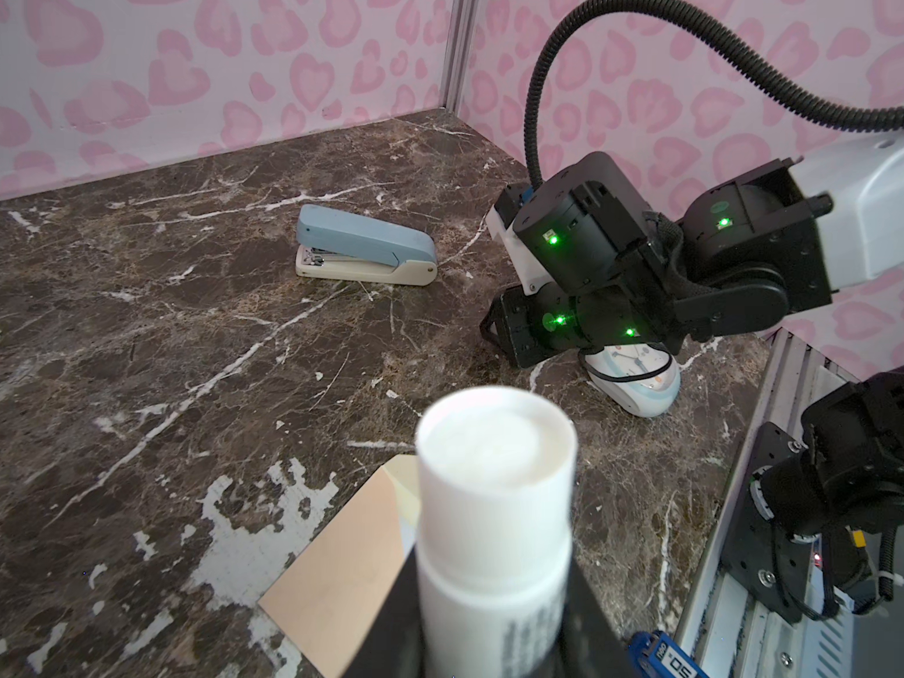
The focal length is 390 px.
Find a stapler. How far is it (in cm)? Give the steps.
Pixel: (353, 247)
Endpoints: (297, 239), (435, 251)
Span in pixels = sqrt((435 - 297)^2 + (251 - 239)^2) = 139 px
Physical span: about 13.9 cm
Distance from the camera = focal length * physical span / span in pixels = 390 * 13.9 / 139 = 39.0 cm
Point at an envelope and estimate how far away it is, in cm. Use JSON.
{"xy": [325, 599], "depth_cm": 26.5}
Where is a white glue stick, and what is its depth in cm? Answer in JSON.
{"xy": [500, 640], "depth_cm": 5.7}
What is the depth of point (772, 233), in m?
0.192
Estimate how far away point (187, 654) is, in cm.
23.3
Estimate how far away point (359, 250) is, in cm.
41.4
